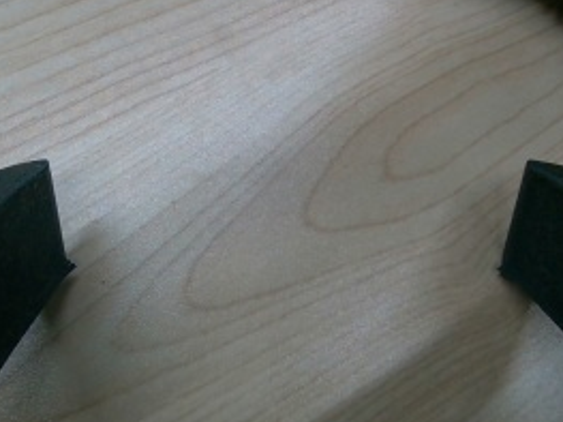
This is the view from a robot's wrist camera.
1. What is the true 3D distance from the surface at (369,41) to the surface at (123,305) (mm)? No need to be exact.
About 86 millimeters apart.
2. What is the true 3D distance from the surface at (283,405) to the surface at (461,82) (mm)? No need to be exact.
About 86 millimeters apart.
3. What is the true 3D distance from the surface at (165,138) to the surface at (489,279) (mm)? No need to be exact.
About 76 millimeters apart.
